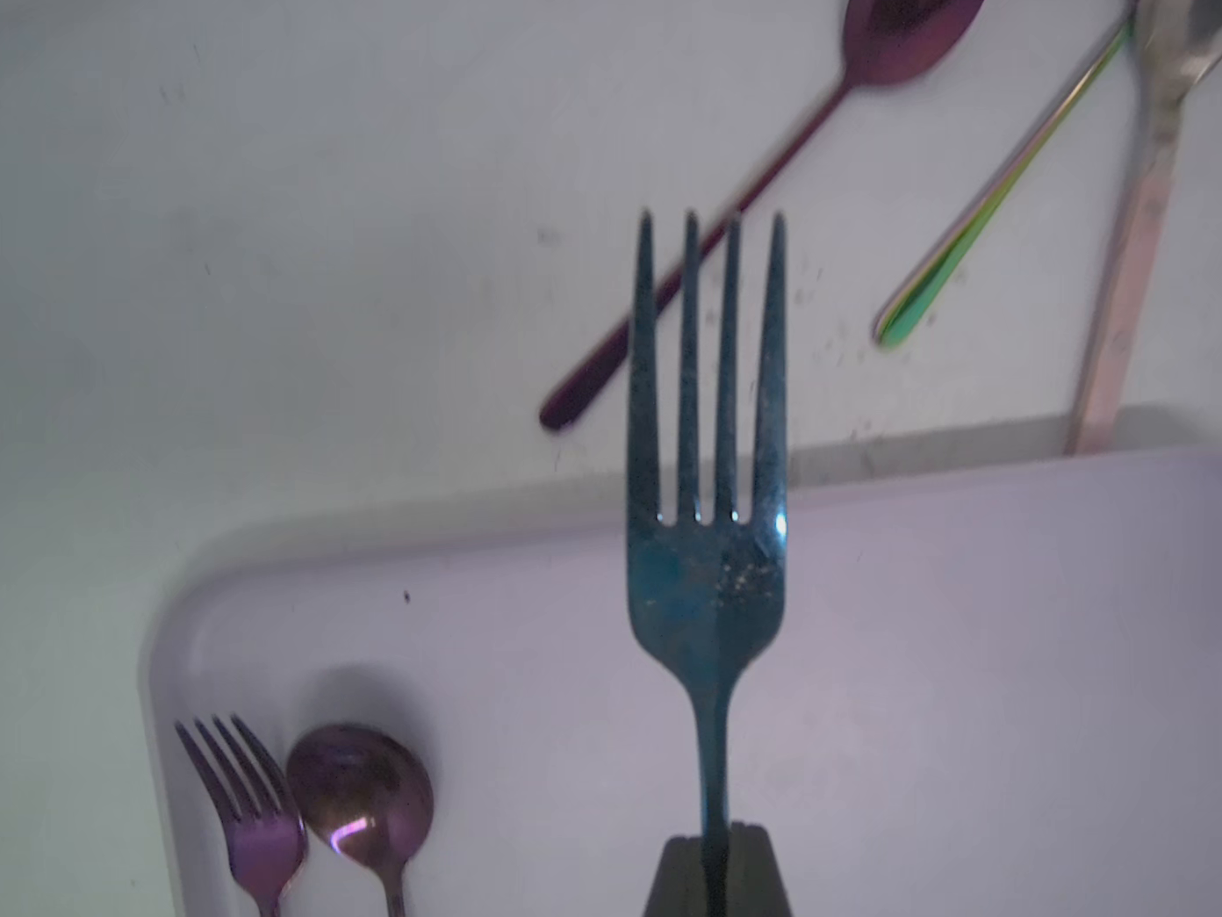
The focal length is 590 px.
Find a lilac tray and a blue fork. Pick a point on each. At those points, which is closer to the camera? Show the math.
Lilac tray: pixel (1006, 727), depth ≈ 22.1 cm
Blue fork: pixel (713, 621), depth ≈ 8.6 cm
Comparison: 8.6 < 22.1
Closer: blue fork
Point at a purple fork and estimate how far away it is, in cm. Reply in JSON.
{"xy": [256, 808], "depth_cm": 18.4}
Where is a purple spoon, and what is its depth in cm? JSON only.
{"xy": [912, 46], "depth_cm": 19.9}
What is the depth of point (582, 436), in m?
0.20
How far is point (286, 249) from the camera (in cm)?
18.7
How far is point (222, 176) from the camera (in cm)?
18.4
